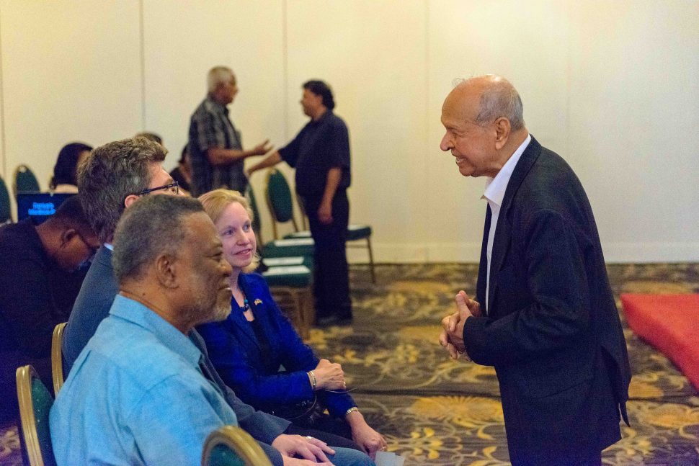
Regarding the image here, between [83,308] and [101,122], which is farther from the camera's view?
[101,122]

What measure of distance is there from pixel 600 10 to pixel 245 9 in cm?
351

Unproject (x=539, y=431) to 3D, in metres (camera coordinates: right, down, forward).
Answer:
(0.47, 0.49, 1.97)

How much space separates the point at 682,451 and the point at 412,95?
5352 millimetres

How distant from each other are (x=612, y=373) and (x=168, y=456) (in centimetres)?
118

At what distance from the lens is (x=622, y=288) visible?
22.1 ft

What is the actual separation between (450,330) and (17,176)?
17.4ft

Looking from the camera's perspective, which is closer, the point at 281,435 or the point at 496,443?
the point at 281,435

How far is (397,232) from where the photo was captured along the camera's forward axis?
8.26 meters

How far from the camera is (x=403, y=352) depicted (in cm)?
496

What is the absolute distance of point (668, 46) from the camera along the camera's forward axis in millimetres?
7855

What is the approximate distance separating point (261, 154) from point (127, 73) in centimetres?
264

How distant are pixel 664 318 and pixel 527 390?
3219 millimetres

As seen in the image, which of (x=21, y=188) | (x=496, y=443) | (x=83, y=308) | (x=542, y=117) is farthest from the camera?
(x=542, y=117)

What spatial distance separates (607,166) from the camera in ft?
26.3

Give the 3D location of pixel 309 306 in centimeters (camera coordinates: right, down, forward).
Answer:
(-28, 52, 562)

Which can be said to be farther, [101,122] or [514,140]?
[101,122]

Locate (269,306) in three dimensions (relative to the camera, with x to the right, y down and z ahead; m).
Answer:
(-0.25, 0.23, 2.53)

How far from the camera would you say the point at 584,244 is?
6.33 ft

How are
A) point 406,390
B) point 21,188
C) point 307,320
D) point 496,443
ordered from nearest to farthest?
point 496,443
point 406,390
point 307,320
point 21,188

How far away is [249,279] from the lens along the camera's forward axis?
254 cm

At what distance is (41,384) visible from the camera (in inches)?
64.4

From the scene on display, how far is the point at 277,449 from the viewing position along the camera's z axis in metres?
1.97
